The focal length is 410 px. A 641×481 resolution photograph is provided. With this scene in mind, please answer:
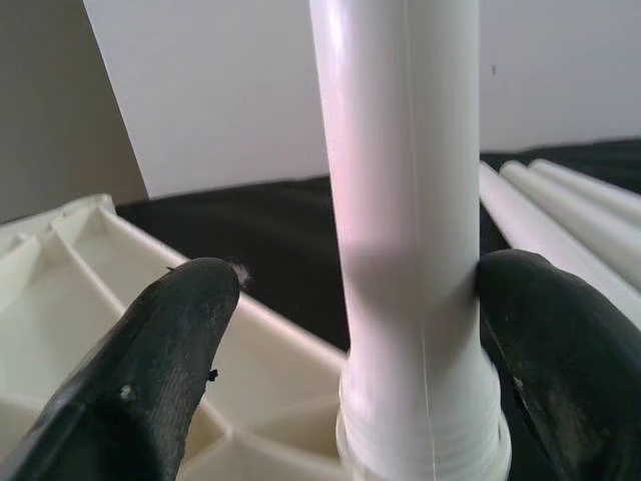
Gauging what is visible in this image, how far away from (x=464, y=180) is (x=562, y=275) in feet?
0.09

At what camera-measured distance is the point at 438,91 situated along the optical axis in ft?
0.26

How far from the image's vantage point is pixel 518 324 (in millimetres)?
78

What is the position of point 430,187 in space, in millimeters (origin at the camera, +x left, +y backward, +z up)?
(-23, -83, 10)

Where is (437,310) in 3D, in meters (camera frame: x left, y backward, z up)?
(-0.027, -0.091, -0.017)

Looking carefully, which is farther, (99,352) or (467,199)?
(467,199)

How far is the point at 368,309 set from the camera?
3.77 inches

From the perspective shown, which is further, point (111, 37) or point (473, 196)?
point (111, 37)

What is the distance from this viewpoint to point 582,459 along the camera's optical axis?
0.206ft

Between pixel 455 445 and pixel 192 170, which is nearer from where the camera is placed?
pixel 455 445

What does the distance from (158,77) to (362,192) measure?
1.992 ft

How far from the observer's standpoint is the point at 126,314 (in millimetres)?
69

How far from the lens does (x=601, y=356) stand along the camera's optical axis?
6.3cm

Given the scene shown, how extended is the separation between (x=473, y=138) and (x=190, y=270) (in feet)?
0.21

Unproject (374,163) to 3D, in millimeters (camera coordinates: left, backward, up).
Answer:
(-11, -83, 15)

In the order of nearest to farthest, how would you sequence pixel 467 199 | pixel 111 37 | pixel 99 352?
pixel 99 352 < pixel 467 199 < pixel 111 37

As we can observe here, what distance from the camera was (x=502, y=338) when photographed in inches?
3.25

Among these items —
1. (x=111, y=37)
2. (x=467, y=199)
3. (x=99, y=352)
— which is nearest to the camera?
(x=99, y=352)

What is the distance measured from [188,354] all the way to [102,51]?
661mm

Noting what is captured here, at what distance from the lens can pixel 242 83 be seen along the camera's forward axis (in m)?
0.59

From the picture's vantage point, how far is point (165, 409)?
0.218 ft

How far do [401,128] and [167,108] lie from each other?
23.88 inches

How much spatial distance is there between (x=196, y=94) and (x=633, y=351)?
0.63 m
